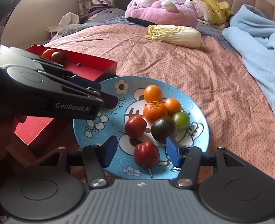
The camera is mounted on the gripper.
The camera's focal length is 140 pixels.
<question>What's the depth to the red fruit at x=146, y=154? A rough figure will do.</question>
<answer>16 cm</answer>
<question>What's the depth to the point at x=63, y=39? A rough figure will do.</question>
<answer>45 cm</answer>
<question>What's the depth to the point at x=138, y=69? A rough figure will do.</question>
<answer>33 cm</answer>
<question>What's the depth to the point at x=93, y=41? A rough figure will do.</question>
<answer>44 cm</answer>
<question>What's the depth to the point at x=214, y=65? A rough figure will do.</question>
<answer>37 cm</answer>
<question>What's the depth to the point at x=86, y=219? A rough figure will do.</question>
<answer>4 cm</answer>
